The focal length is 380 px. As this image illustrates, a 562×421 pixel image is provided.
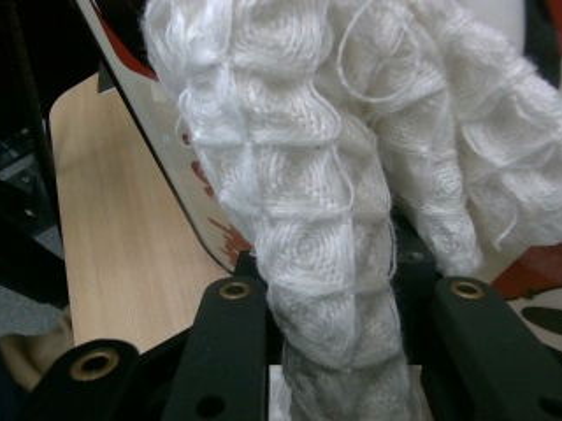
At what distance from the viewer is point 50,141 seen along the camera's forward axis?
394mm

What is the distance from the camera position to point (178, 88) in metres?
0.075

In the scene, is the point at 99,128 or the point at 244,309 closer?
the point at 244,309

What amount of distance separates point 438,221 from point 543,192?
0.070ft

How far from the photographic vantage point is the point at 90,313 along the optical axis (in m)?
0.294

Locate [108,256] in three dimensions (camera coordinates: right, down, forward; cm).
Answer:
(-13.8, 3.7, 30.9)

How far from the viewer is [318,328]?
68mm

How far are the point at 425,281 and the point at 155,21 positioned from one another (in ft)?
0.240

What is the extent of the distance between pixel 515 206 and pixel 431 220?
18 millimetres

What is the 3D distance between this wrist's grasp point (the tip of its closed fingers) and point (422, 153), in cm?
4.3

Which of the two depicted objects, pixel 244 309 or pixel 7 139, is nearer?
pixel 244 309

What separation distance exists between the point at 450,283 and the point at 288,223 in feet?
0.112

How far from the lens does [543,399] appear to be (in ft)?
0.154

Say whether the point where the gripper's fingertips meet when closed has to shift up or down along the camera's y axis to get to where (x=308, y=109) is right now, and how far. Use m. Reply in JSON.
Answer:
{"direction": "up", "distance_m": 0.024}

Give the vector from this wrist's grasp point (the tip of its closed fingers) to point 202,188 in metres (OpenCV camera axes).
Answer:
(-0.051, -0.017, 0.071)

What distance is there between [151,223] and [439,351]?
275 mm

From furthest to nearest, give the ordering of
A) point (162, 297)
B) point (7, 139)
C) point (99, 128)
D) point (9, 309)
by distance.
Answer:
point (7, 139)
point (9, 309)
point (99, 128)
point (162, 297)

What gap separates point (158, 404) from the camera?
0.206 ft

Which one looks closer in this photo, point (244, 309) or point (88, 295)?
point (244, 309)

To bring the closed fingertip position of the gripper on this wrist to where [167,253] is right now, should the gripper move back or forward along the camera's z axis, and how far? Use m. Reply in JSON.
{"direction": "forward", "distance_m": 0.180}

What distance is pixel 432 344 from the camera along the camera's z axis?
7.1 cm

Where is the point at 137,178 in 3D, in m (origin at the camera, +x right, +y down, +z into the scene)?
(-0.123, -0.028, 0.333)

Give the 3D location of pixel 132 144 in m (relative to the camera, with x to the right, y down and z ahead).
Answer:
(-0.134, -0.060, 0.351)

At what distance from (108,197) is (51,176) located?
0.079m

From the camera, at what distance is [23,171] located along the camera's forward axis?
1.344 meters

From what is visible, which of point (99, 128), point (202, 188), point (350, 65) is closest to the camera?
point (350, 65)

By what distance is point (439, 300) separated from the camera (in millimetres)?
69
